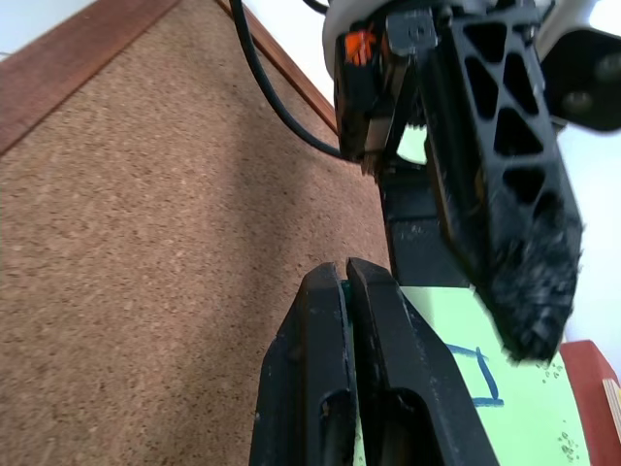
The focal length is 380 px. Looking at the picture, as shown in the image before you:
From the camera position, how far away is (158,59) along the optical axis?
0.543 ft

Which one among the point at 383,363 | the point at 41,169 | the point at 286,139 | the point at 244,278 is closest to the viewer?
the point at 383,363

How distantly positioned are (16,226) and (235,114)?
11.3 centimetres

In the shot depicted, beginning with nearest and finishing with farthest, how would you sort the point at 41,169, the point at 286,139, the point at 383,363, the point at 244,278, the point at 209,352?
the point at 383,363 < the point at 41,169 < the point at 209,352 < the point at 244,278 < the point at 286,139

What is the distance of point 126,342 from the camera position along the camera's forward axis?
118 millimetres

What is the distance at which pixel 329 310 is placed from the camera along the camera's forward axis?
7.2 cm

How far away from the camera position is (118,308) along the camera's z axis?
12.0 cm

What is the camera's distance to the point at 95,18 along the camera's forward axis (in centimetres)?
14.7

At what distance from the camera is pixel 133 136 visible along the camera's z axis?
0.470 ft

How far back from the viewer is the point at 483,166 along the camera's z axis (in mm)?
77

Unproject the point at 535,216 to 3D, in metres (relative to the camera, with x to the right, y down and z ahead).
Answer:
(0.045, -0.003, 0.074)

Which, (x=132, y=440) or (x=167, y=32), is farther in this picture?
(x=167, y=32)

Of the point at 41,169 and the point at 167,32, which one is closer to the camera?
the point at 41,169

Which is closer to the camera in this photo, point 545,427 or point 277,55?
point 545,427

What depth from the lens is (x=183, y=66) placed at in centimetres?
17.6

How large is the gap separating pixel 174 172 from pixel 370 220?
141 mm

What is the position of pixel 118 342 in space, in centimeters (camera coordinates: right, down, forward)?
(-5.7, 3.3, 11.6)

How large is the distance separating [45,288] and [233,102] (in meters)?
0.12

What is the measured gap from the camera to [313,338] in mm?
66

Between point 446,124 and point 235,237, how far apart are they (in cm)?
10.4

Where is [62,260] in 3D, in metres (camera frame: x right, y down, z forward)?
(-0.072, 0.008, 0.112)

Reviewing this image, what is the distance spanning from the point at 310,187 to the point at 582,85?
0.13 m

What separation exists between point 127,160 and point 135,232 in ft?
0.09
